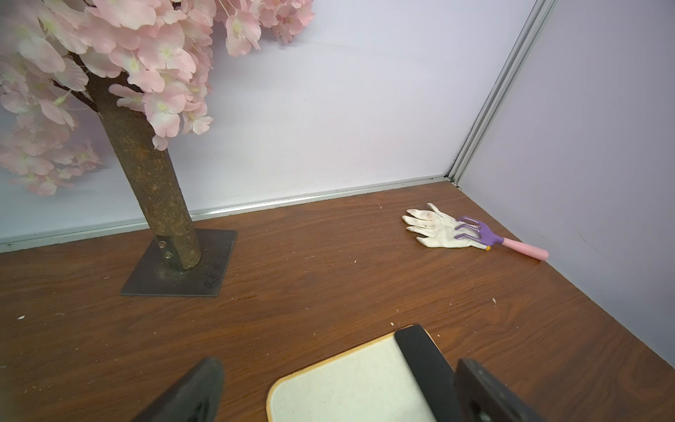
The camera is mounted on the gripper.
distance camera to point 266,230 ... 486 millimetres
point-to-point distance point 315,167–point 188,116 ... 333 millimetres
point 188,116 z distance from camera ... 240 millimetres
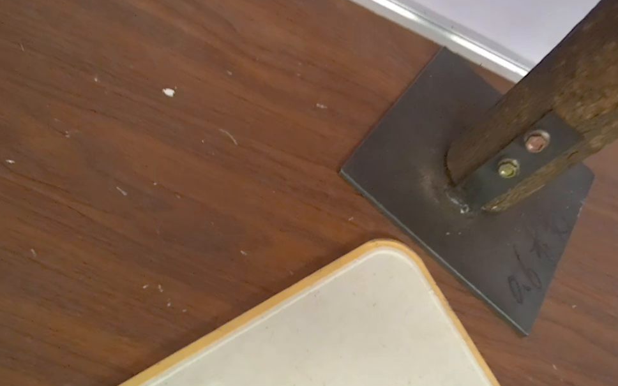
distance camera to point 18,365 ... 172 millimetres
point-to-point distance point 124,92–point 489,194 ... 214 millimetres
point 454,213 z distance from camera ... 265 millimetres
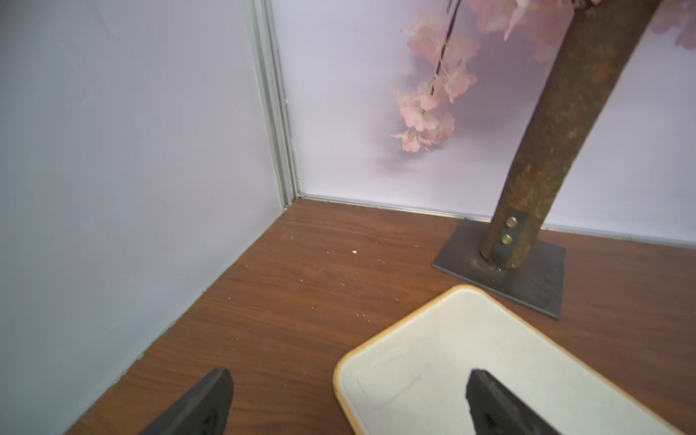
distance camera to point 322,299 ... 285 millimetres
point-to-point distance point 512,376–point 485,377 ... 168 millimetres
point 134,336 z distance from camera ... 272 millimetres
